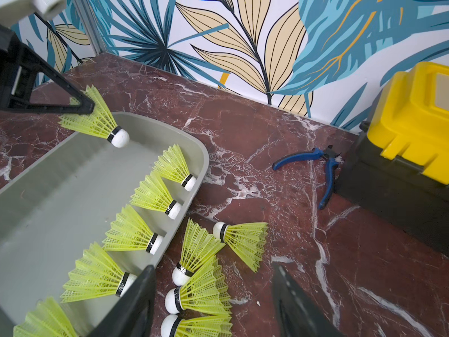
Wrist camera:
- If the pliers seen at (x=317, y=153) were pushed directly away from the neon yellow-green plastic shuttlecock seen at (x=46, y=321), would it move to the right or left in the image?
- right
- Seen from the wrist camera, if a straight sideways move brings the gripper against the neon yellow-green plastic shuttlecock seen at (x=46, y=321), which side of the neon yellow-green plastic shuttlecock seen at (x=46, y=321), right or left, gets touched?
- right
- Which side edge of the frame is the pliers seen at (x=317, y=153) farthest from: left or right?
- left
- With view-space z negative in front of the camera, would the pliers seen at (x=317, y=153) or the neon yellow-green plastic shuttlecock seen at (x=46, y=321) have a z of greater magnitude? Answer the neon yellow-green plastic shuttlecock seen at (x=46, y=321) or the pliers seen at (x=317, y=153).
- the pliers
